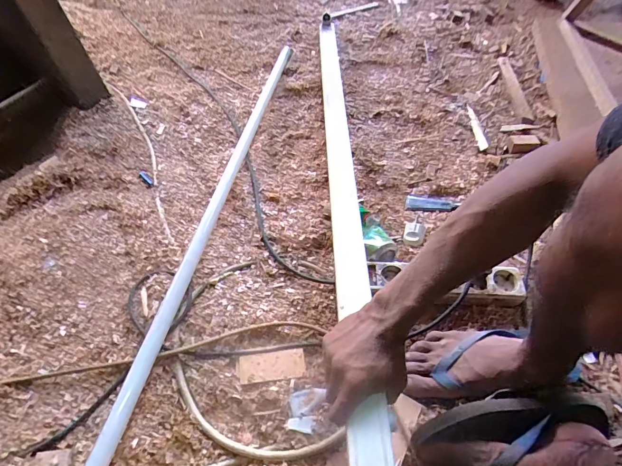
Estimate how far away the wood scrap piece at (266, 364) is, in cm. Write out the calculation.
Endpoints: (236, 371), (305, 362)
True span ≈ 10.1 cm
Apparent span = √((305 − 236)² + (371 − 362)²) = 70 px
Focal length ≈ 380 px
Distance from the camera = focal length × true span / apparent span = 380 × 10.1 / 70 = 54.8 cm
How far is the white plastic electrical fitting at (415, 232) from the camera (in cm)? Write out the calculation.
Endpoints: (417, 222), (411, 246)
True span ≈ 4.2 cm
Apparent span = √((417 − 411)² + (246 − 222)²) = 25 px
Distance from the camera = focal length × true span / apparent span = 380 × 4.2 / 25 = 63.8 cm
